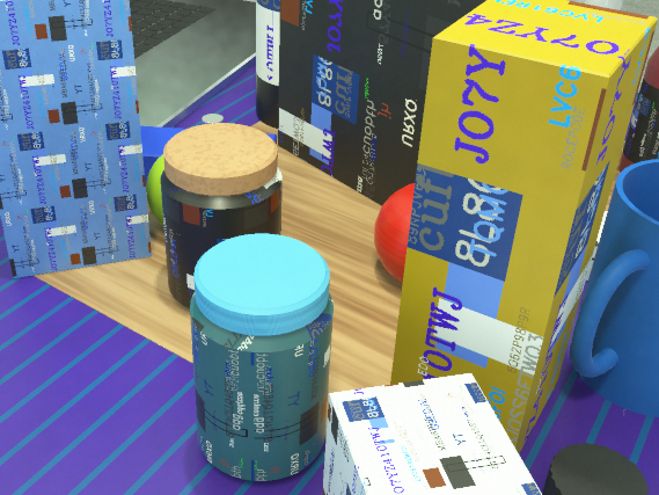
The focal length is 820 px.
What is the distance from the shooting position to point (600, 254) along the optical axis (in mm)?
444

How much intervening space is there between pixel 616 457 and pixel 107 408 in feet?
0.836

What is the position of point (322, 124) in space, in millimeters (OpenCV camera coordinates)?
(-6, -94, 632)

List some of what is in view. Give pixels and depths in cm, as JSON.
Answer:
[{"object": "cap", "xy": [594, 489], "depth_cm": 37.7}, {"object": "box", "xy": [59, 117], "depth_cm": 47.2}]

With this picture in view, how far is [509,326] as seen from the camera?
1.213 ft

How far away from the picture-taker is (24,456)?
403 mm

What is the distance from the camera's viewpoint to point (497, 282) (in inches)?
14.24

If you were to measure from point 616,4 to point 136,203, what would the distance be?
38.5 centimetres

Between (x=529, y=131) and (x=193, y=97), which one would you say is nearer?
(x=529, y=131)

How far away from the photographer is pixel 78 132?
48.1 cm

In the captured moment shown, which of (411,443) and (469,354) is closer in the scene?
(411,443)

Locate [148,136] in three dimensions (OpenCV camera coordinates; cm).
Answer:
(-13.8, -8.5, 62.0)

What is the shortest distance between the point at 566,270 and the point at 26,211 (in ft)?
1.050

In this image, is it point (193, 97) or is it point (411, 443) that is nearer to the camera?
point (411, 443)

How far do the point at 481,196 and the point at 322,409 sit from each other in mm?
127

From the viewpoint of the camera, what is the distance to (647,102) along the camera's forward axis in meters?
0.631

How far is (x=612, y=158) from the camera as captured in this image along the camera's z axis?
0.367 meters

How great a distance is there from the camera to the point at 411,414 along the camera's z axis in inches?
13.43
